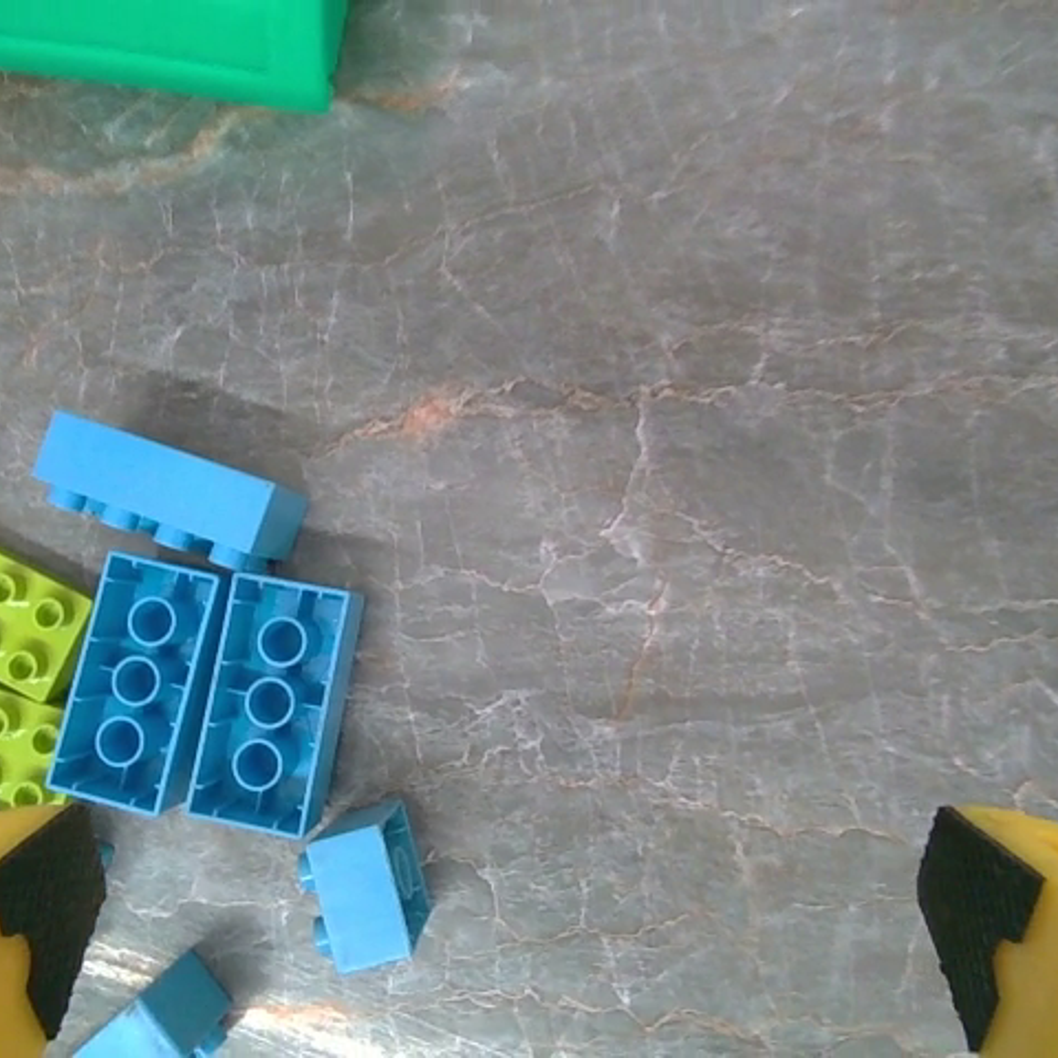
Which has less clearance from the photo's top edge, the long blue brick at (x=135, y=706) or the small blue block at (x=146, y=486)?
the small blue block
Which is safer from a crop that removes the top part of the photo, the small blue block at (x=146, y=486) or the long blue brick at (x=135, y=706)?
the long blue brick
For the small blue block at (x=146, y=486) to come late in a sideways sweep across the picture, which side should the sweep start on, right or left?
right
